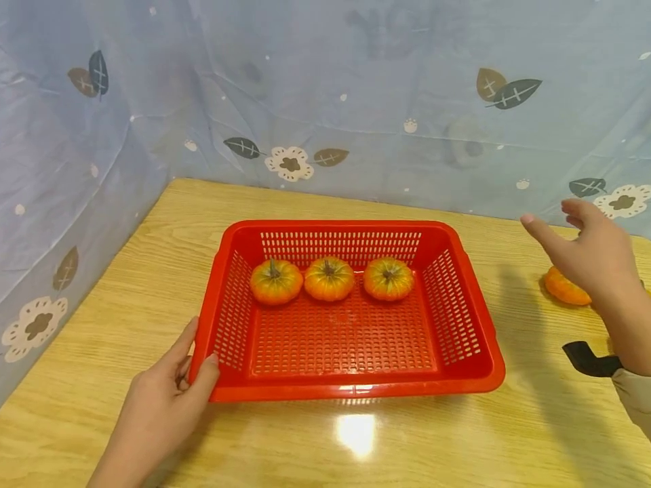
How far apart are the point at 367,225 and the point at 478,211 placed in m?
0.294

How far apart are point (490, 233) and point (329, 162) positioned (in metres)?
0.348

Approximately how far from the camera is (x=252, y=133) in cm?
56.5

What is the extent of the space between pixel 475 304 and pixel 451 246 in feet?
0.334

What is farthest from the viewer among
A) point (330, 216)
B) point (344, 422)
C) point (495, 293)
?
point (330, 216)

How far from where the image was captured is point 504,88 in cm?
43.4

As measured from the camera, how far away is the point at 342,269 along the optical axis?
0.488 metres

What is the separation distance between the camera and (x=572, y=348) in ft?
1.175

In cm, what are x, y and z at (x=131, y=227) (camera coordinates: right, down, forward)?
(-34.2, -3.2, 57.6)

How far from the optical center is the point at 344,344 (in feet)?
1.513

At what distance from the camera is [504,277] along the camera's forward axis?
1.782ft

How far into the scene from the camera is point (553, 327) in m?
0.486

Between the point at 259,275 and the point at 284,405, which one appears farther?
the point at 259,275

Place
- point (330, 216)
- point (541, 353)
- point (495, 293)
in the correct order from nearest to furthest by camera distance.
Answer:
point (541, 353)
point (495, 293)
point (330, 216)

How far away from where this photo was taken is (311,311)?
0.493 metres

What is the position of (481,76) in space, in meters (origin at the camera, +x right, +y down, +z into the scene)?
(0.216, -0.257, 0.428)

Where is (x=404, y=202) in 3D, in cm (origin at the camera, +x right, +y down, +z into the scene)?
(16.3, -9.5, 64.3)

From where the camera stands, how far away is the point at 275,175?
0.637m

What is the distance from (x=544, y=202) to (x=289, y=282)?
0.502 m

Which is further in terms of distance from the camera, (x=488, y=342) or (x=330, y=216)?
(x=330, y=216)

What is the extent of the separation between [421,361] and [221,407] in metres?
0.277

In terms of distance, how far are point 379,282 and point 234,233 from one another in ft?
0.742

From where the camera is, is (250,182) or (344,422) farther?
(250,182)
